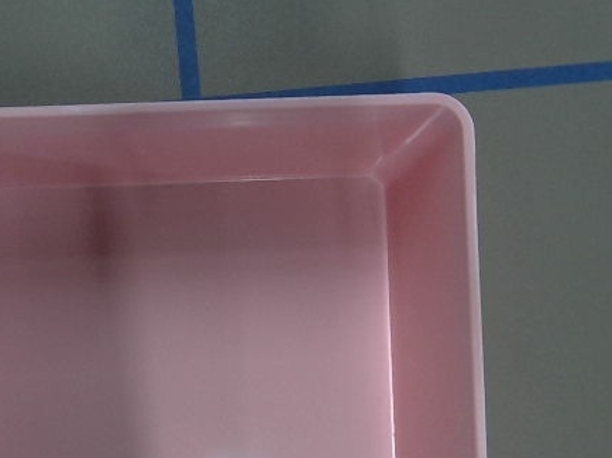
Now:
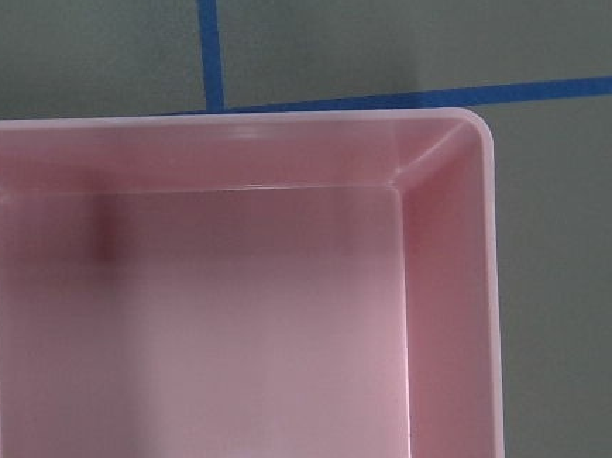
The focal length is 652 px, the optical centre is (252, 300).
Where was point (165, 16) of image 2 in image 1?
[139, 1]
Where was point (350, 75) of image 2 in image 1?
[331, 62]
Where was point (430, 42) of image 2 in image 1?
[414, 28]
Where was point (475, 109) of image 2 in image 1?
[458, 95]
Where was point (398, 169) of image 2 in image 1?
[379, 159]
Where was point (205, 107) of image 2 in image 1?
[180, 96]
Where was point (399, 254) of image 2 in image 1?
[383, 247]
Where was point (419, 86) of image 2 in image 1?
[403, 73]
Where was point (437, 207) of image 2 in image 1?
[419, 199]
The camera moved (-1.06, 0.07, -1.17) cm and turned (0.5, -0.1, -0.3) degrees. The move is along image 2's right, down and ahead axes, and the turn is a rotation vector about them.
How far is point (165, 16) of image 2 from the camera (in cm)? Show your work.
Same point in image 1: (139, 1)
Lens distortion: small
With the camera's turn undone = (139, 1) rotated by (-0.5, 0.1, 0.3) degrees = (142, 7)
Shift in x = 142 − 165 = -23 px
Pixels from centre = 142 − 252 = -110 px
Depth = (focal length × move right − pixels from centre × move ahead) / shift = (652 × (-1.06) − (-110) × (-1.17)) / (-23) = (-691.12 − 128.7) / (-23) = -819.82 / (-23) = 35.6 cm
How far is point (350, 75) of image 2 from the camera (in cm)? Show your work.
Same point in image 1: (331, 62)
Lens distortion: small
With the camera's turn undone = (331, 62) rotated by (-0.5, 0.1, 0.3) degrees = (333, 69)
Shift in x = 333 − 350 = -17 px
Pixels from centre = 333 − 252 = 81 px
Depth = (focal length × move right − pixels from centre × move ahead) / shift = (652 × (-1.06) − 81 × (-1.17)) / (-17) = (-691.12 − (-94.77)) / (-17) = -596.35 / (-17) = 35.1 cm
